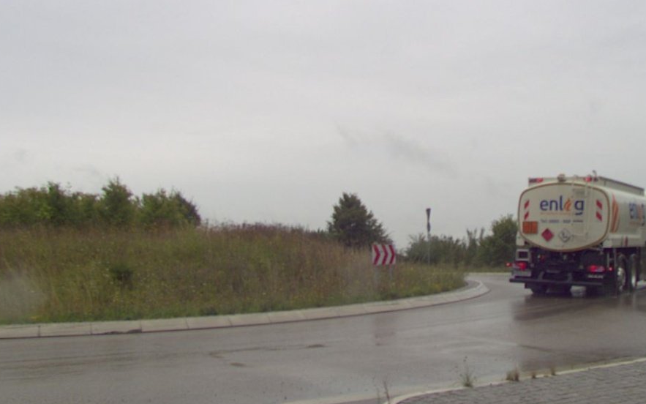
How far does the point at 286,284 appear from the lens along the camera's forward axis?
17537mm

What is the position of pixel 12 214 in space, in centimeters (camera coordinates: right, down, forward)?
(-903, 39, 2165)

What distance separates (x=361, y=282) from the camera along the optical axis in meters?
17.6

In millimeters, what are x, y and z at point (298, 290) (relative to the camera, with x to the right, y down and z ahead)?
(-558, 2056, 17218)

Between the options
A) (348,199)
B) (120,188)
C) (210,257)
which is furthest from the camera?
(348,199)

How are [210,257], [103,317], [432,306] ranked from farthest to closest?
1. [210,257]
2. [432,306]
3. [103,317]

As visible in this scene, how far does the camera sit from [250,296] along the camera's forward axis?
15761 mm

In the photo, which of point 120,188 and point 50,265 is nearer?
point 50,265

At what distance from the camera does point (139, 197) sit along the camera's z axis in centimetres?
2644

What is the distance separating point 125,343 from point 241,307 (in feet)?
12.8

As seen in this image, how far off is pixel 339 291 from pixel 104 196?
9.29 metres

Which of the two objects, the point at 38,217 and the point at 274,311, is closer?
the point at 274,311

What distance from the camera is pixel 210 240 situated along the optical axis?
1983 centimetres

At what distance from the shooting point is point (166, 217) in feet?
75.8

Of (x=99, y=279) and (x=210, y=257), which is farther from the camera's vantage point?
(x=210, y=257)

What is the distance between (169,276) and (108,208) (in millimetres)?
6209

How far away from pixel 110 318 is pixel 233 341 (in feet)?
10.00

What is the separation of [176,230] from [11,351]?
386 inches

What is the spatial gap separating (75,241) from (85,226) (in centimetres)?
307

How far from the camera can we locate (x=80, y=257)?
17.1 meters

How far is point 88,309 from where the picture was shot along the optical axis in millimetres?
13942

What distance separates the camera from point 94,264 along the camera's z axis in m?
17.0

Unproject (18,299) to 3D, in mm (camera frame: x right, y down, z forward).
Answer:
(-5809, 1829, 14120)
